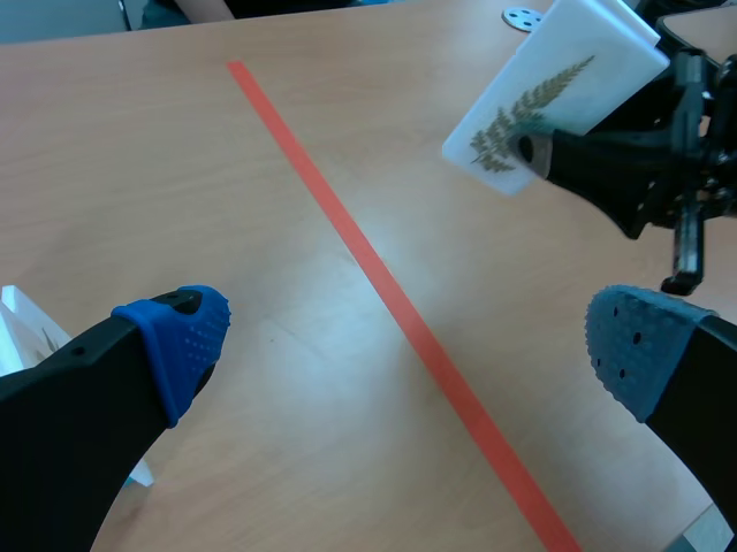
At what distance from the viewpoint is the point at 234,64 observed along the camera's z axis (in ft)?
1.633

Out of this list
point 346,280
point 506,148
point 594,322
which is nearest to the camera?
point 594,322

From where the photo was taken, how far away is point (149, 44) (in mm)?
497

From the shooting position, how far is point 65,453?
0.068m

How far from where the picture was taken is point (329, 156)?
43.7 cm

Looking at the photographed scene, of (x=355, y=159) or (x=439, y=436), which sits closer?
(x=439, y=436)

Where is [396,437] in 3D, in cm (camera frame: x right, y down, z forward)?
(1.6, 10.1, 29.8)

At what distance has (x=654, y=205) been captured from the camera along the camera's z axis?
0.671 ft

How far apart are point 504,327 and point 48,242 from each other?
1.176ft

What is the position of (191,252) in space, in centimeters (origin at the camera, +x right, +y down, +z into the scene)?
(-14.2, -2.6, 35.5)

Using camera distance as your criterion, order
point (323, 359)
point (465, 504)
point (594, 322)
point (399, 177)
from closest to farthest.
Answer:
1. point (594, 322)
2. point (465, 504)
3. point (323, 359)
4. point (399, 177)

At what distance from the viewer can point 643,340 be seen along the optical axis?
0.090m

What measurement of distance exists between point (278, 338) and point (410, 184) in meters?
0.200

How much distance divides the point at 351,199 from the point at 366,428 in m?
0.206

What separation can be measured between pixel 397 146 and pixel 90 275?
0.978 feet

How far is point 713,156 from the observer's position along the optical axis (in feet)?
0.601

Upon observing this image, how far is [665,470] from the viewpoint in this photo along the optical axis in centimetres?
31.0

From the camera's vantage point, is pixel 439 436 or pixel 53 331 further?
pixel 439 436

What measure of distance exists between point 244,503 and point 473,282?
0.235m

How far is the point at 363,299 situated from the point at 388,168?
0.501 ft

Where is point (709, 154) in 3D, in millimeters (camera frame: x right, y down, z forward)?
(139, -54, 184)

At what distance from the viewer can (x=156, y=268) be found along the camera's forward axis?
34.3cm

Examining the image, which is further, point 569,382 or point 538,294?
point 538,294
